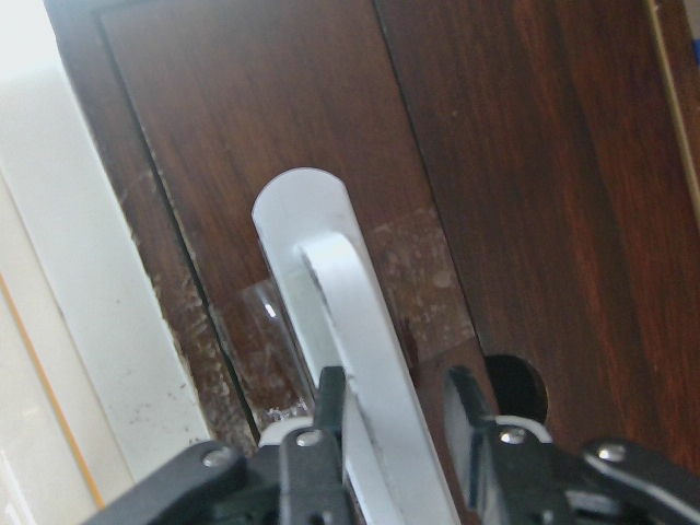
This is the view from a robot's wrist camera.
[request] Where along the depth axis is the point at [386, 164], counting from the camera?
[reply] approximately 16.5 centimeters
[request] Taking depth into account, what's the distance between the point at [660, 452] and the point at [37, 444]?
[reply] approximately 21.8 centimeters
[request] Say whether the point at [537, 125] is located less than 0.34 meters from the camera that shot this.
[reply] yes
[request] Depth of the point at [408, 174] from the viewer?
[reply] approximately 16.7 centimeters
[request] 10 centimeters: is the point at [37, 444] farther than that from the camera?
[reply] yes
